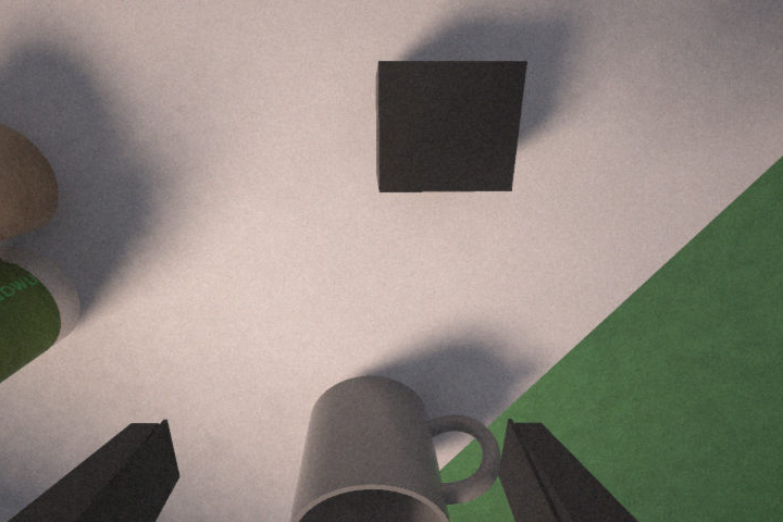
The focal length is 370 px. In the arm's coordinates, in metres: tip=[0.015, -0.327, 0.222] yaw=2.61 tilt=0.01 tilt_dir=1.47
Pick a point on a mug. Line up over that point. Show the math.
Mug: pixel (383, 454)
Going straight down, the gripper lands at: (357, 246)
Error right in the picture: about 0.015 m
Error up in the picture: about -0.091 m
Picture right, in the arm's axes = (cos(yaw), sin(yaw)) = (cos(2.61), sin(2.61)) = (-0.862, 0.507)
Picture up, in the arm's axes = (-sin(yaw), cos(yaw)) = (-0.507, -0.862)
Move = error right * picture right + error up * picture up = 0.015 * (-0.862, 0.507) + (-0.091) * (-0.507, -0.862) = (0.033, 0.086) m
New position = tip + move = (0.015, -0.327) + (0.033, 0.086) = (0.048, -0.241) m
Length of the move = sqrt(0.033^2 + 0.086^2) = 0.092 m
Lined up already (within 0.02 m)? 0.092 >= 0.02, so no
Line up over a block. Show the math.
Block: pixel (448, 125)
Going straight down, the gripper lands at: (357, 246)
Error right in the picture: about 0.036 m
Error up in the picture: about 0.067 m
Picture right, in the arm's axes = (cos(yaw), sin(yaw)) = (cos(2.61), sin(2.61)) = (-0.862, 0.507)
Picture up, in the arm's axes = (-sin(yaw), cos(yaw)) = (-0.507, -0.862)
Move = error right * picture right + error up * picture up = 0.036 * (-0.862, 0.507) + 0.067 * (-0.507, -0.862) = (-0.065, -0.040) m
New position = tip + move = (0.015, -0.327) + (-0.065, -0.040) = (-0.050, -0.367) m
Length of the move = sqrt((-0.065)^2 + (-0.040)^2) = 0.076 m
Lined up already (within 0.02 m)? 0.076 >= 0.02, so no
